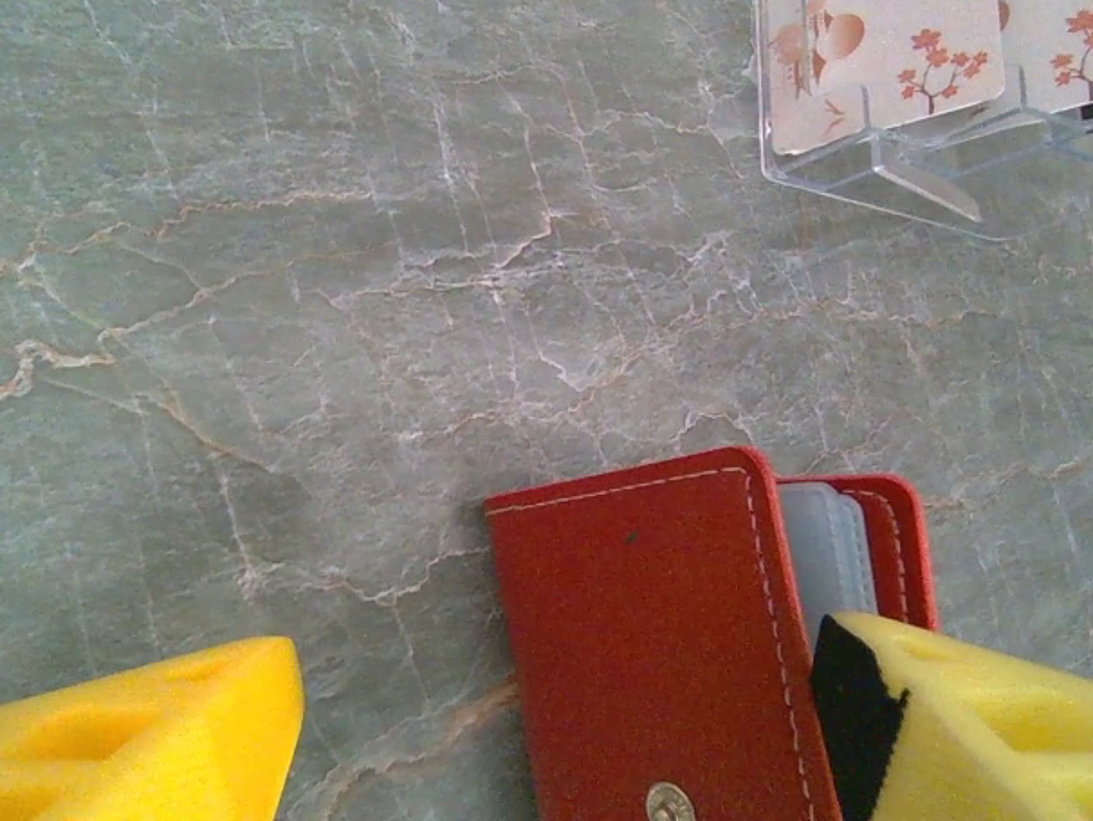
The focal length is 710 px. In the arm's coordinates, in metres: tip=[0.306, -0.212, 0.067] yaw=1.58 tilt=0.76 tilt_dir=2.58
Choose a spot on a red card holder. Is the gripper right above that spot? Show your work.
Red card holder: pixel (635, 650)
Where the gripper would land: (432, 604)
Error right in the picture ~ 0.024 m
Error up in the picture ~ -0.004 m
Picture right, in the arm's axes = (cos(yaw), sin(yaw)) = (cos(1.58), sin(1.58)) = (-0.009, 1.000)
Picture up, in the arm's axes = (-sin(yaw), cos(yaw)) = (-1.000, -0.009)
Move = error right * picture right + error up * picture up = 0.024 * (-0.009, 1.000) + (-0.004) * (-1.000, -0.009) = (0.004, 0.024) m
Goal = tip + move = (0.306, -0.212) + (0.004, 0.024) = (0.310, -0.188) m
Length of the move = sqrt(0.004**2 + 0.024**2) = 0.024 m
Lined up (within 0.02 m)? 0.024 >= 0.02, so no
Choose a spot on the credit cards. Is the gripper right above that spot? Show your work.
Credit cards: pixel (881, 36)
Where the gripper would land: (432, 604)
Error right in the picture ~ 0.107 m
Error up in the picture ~ 0.138 m
Picture right, in the arm's axes = (cos(yaw), sin(yaw)) = (cos(1.58), sin(1.58)) = (-0.009, 1.000)
Picture up, in the arm's axes = (-sin(yaw), cos(yaw)) = (-1.000, -0.009)
Move = error right * picture right + error up * picture up = 0.107 * (-0.009, 1.000) + 0.138 * (-1.000, -0.009) = (-0.139, 0.106) m
Goal = tip + move = (0.306, -0.212) + (-0.139, 0.106) = (0.167, -0.106) m
Length of the move = sqrt((-0.139)**2 + 0.106**2) = 0.175 m
Lined up (within 0.02 m)? 0.175 >= 0.02, so no
